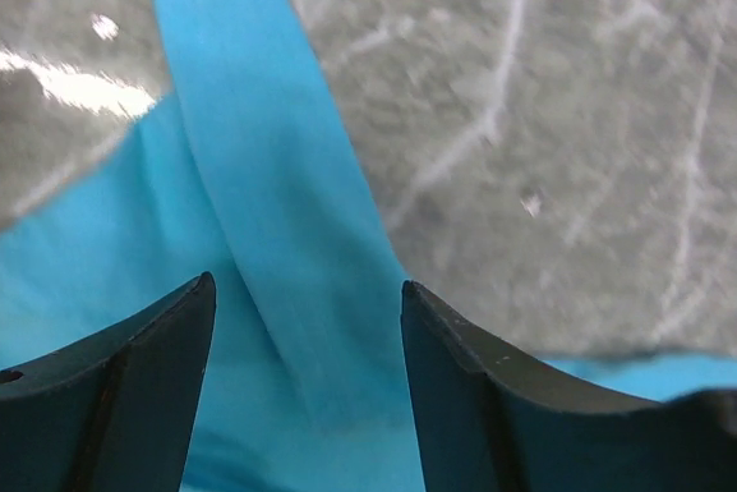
Query: Do I correct left or right to get aligned with the turquoise cloth at (235, 182)?
Result: From what I can see, left.
Query: Give me the depth of the turquoise cloth at (235, 182). Report lengths in centimeters.
Result: Around 17.2cm.
